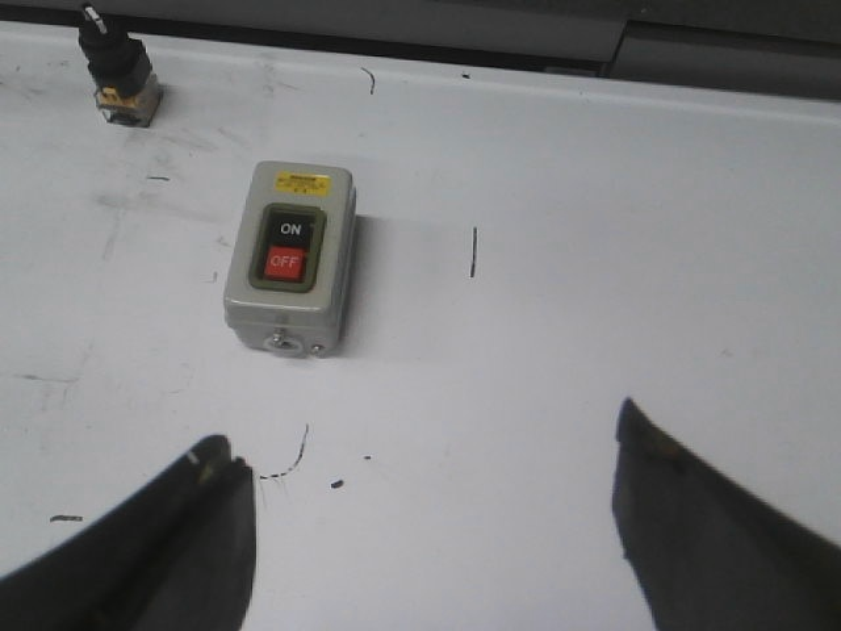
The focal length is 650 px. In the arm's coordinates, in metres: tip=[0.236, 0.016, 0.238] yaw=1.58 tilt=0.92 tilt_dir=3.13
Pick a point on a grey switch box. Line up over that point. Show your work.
Grey switch box: pixel (287, 275)
Where the gripper would land: (422, 622)
Gap right in the picture ≈ -0.067 m
Gap up in the picture ≈ 0.151 m
Picture right, in the arm's axes = (cos(yaw), sin(yaw)) = (cos(1.58), sin(1.58)) = (-0.009, 1.000)
Picture up, in the arm's axes = (-sin(yaw), cos(yaw)) = (-1.000, -0.009)
Move = gap right * picture right + gap up * picture up = -0.067 * (-0.009, 1.000) + 0.151 * (-1.000, -0.009) = (-0.150, -0.068) m
New position = tip + move = (0.236, 0.016) + (-0.150, -0.068) = (0.086, -0.052) m
Distance to move = sqrt((-0.150)^2 + (-0.068)^2) = 0.165 m
Already lined up (within 0.02 m)? 0.165 >= 0.02, so no
